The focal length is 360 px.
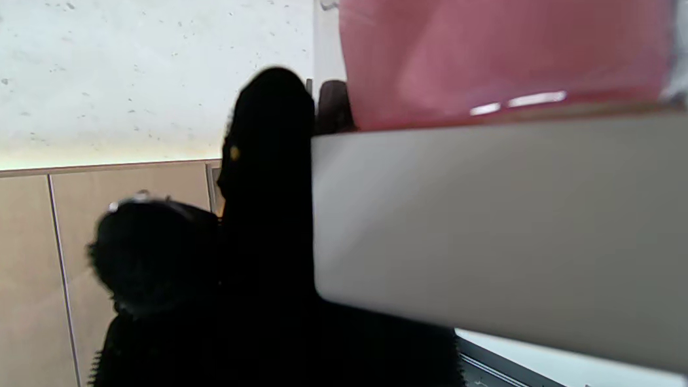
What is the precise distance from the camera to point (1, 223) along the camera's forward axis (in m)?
0.426

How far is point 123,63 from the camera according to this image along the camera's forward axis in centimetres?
51.3

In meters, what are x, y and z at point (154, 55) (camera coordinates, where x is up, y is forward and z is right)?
(0.212, 0.537, -0.291)

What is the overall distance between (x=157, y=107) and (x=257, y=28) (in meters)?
0.228

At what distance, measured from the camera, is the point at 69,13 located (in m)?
0.463

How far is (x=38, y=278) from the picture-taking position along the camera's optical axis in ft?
1.486

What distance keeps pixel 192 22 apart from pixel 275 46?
15.1cm

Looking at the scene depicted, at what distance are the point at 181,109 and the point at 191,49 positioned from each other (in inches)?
3.84

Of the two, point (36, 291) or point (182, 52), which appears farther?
point (182, 52)

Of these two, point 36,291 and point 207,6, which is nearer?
point 36,291

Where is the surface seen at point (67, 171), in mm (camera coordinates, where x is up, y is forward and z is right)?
(31, 478, -382)

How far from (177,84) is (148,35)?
0.078 m

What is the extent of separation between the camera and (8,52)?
1.402ft

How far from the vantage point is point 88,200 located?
49.3 cm

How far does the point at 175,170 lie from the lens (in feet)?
1.890

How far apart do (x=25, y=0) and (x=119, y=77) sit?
132mm

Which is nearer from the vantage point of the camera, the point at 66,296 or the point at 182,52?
the point at 66,296

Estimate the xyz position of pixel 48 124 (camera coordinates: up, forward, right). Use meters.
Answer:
(0.093, 0.461, -0.396)

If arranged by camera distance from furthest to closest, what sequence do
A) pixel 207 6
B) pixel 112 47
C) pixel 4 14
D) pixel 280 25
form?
pixel 280 25 → pixel 207 6 → pixel 112 47 → pixel 4 14

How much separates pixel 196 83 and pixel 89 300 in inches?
14.41

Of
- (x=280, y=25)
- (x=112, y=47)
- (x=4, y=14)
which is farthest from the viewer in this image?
(x=280, y=25)

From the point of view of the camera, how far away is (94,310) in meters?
0.498

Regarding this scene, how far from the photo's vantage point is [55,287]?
18.32 inches
